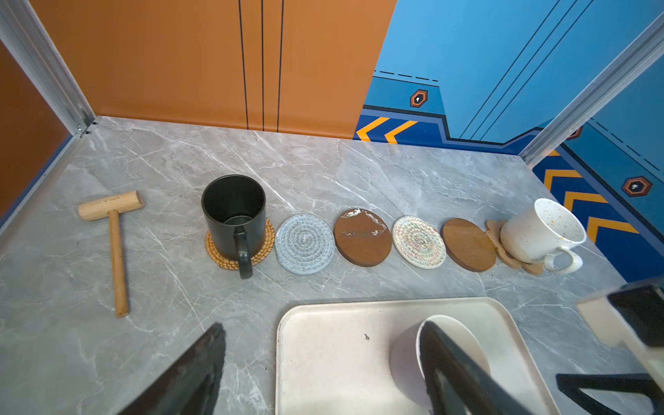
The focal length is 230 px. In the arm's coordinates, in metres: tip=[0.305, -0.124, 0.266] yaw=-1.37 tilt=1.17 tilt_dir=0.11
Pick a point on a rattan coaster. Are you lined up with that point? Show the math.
Rattan coaster: pixel (264, 247)
Spot straight below the gripper: (278, 387)
Gap right in the picture ≈ -0.045 m
Gap up in the picture ≈ 0.172 m
Picture right, in the arm's axes = (cos(yaw), sin(yaw)) = (cos(-1.37), sin(-1.37)) = (0.199, -0.980)
Picture up, in the arm's axes = (-sin(yaw), cos(yaw)) = (0.980, 0.199)
Move = gap right * picture right + gap up * picture up = -0.045 * (0.199, -0.980) + 0.172 * (0.980, 0.199) = (0.160, 0.078) m
Target = tip + move = (0.305, -0.124) + (0.160, 0.078) = (0.465, -0.046) m
Distance to move = sqrt(0.160^2 + 0.078^2) = 0.178 m
Lined up (within 0.02 m)? 0.178 >= 0.02, so no
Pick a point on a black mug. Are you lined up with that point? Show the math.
Black mug: pixel (233, 212)
Spot straight below the gripper: (278, 387)
Gap right in the picture ≈ -0.099 m
Gap up in the picture ≈ 0.215 m
Picture right, in the arm's axes = (cos(yaw), sin(yaw)) = (cos(-1.37), sin(-1.37)) = (0.199, -0.980)
Picture up, in the arm's axes = (-sin(yaw), cos(yaw)) = (0.980, 0.199)
Move = gap right * picture right + gap up * picture up = -0.099 * (0.199, -0.980) + 0.215 * (0.980, 0.199) = (0.191, 0.140) m
Target = tip + move = (0.305, -0.124) + (0.191, 0.140) = (0.496, 0.016) m
Distance to move = sqrt(0.191^2 + 0.140^2) = 0.237 m
Lined up (within 0.02 m)? 0.237 >= 0.02, so no
